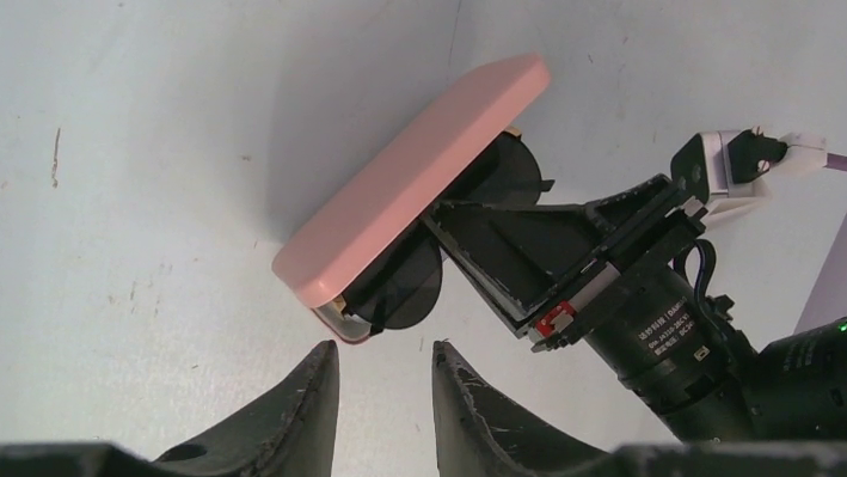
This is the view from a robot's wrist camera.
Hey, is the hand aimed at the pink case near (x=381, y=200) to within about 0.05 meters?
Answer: Yes.
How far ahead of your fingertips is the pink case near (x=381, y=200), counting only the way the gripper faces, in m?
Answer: Approximately 0.094 meters.
